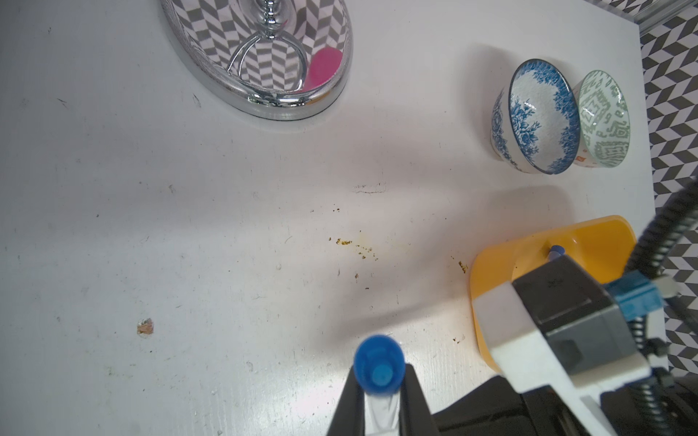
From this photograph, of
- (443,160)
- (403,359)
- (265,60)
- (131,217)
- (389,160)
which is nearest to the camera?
(403,359)

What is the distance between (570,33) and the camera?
0.415 m

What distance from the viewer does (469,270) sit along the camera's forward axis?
0.299 meters

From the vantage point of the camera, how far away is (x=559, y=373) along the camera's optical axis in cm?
9.5

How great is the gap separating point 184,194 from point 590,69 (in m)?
0.642

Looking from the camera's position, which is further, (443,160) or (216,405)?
(443,160)

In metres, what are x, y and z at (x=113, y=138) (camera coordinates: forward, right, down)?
(0.178, -0.184, -0.062)

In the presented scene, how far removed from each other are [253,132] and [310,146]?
0.050m

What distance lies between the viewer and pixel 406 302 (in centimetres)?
26.5

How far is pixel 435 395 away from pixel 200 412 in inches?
8.90

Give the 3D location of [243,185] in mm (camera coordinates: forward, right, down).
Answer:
(210, -104, -35)

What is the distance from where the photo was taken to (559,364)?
93mm

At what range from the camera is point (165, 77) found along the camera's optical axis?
0.631 ft

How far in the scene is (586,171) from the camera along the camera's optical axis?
410 mm

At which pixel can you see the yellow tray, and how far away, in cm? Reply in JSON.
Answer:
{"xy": [604, 234], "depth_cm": 33.4}

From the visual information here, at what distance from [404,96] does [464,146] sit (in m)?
0.097

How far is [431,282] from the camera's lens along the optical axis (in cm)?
27.8

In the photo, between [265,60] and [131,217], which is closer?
[131,217]
